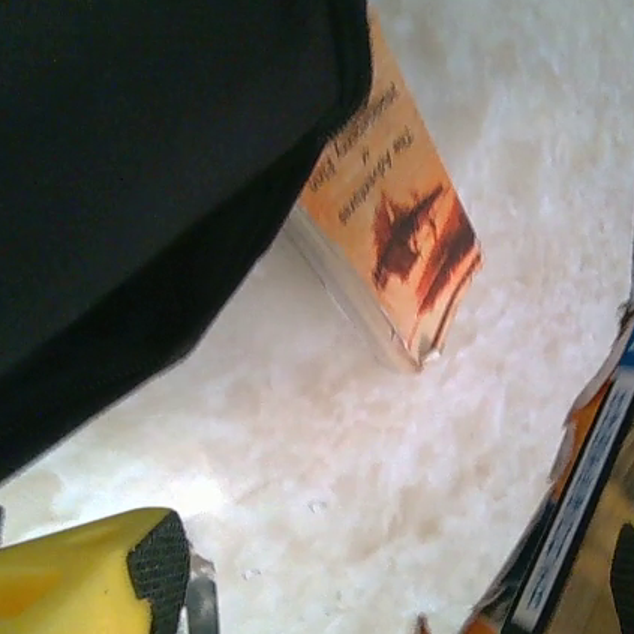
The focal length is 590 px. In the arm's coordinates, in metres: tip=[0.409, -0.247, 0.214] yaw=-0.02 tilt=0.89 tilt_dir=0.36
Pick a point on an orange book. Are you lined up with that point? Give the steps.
Orange book: pixel (393, 240)
Spot straight below the gripper: (14, 360)
Offset right in the picture ≈ 0.180 m
Offset up in the picture ≈ 0.044 m
Picture right, in the arm's axes = (cos(yaw), sin(yaw)) = (cos(-0.02), sin(-0.02)) = (1.000, -0.020)
Picture up, in the arm's axes = (-sin(yaw), cos(yaw)) = (0.020, 1.000)
Move = offset right * picture right + offset up * picture up = 0.180 * (1.000, -0.020) + 0.044 * (0.020, 1.000) = (0.181, 0.040) m
Goal = tip + move = (0.409, -0.247) + (0.181, 0.040) = (0.590, -0.207) m
Distance to move = sqrt(0.181^2 + 0.040^2) = 0.185 m
Lined up (within 0.02 m)? 0.185 >= 0.02, so no
